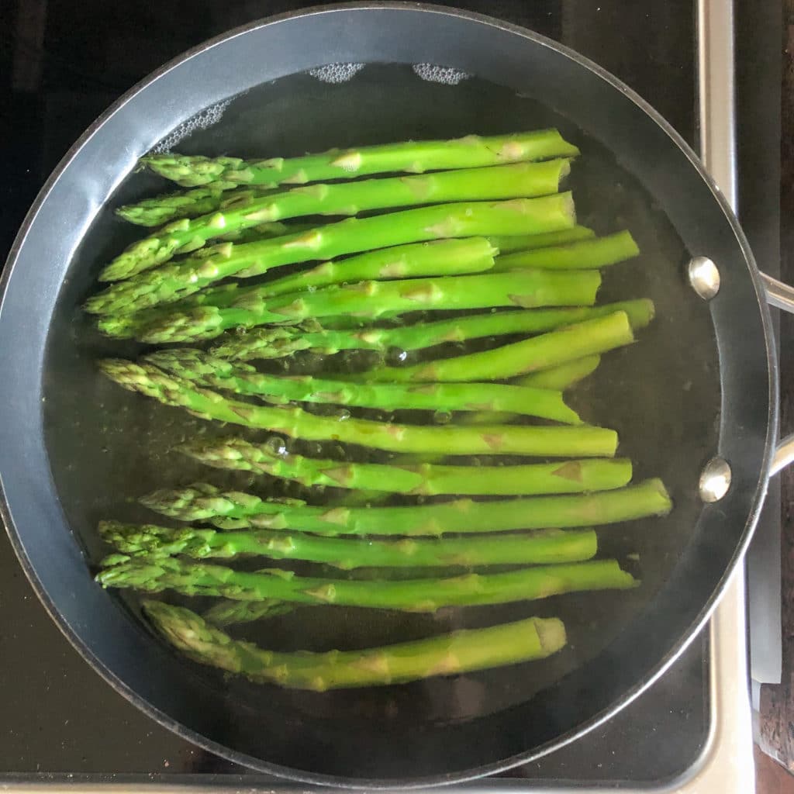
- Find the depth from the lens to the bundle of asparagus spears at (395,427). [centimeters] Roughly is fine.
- ~41cm
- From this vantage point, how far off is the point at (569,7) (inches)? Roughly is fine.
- ~17in
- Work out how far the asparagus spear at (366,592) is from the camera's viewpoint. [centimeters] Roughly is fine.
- ~41cm
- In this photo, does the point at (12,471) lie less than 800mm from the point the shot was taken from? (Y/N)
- Y
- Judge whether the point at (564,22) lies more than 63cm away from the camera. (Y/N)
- N
